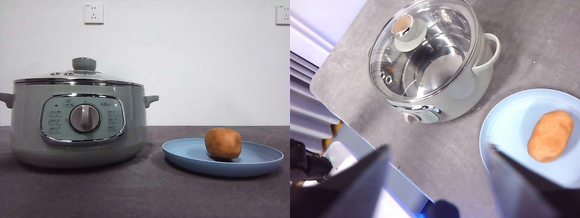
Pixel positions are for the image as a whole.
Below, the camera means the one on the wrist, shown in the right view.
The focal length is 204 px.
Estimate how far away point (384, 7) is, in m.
0.741
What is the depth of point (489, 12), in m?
0.531
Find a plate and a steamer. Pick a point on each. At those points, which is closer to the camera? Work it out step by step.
Plate: pixel (507, 131), depth ≈ 39.9 cm
Steamer: pixel (439, 86), depth ≈ 34.4 cm
Comparison: 34.4 < 39.9
Answer: steamer
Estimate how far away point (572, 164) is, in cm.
33.9
